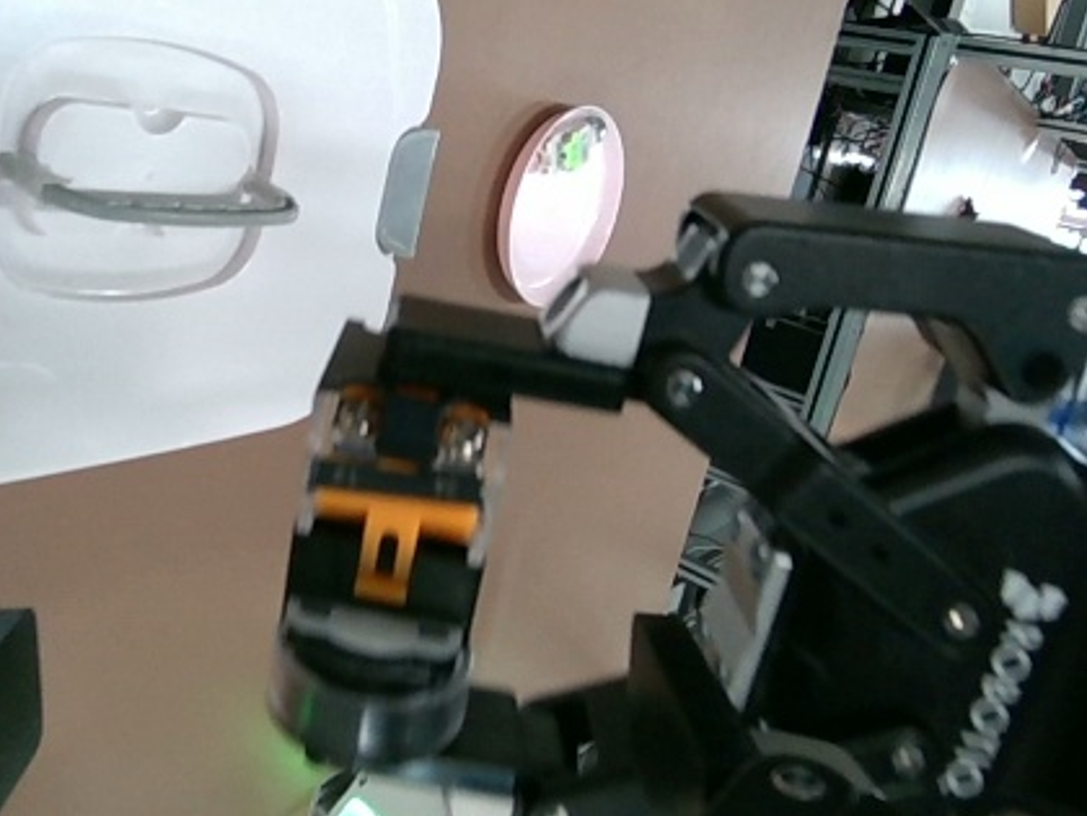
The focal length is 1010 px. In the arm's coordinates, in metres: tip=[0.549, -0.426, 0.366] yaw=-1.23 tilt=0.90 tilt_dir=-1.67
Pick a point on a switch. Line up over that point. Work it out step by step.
Switch: pixel (384, 550)
Going straight down, the gripper lands at: (333, 667)
Gap right in the picture ≈ 0.006 m
Gap up in the picture ≈ 0.024 m
Picture right, in the arm's axes = (cos(yaw), sin(yaw)) = (cos(-1.23), sin(-1.23)) = (0.334, -0.942)
Picture up, in the arm's axes = (-sin(yaw), cos(yaw)) = (0.942, 0.334)
Move = gap right × picture right + gap up × picture up = 0.006 × (0.334, -0.942) + 0.024 × (0.942, 0.334) = (0.025, 0.002) m
Target = tip + move = (0.549, -0.426) + (0.025, 0.002) = (0.574, -0.424) m
Length of the move = √(0.025² + 0.002²) = 0.025 m
Lined up to begin with (within 0.02 m)? 0.025 ≥ 0.02, so no
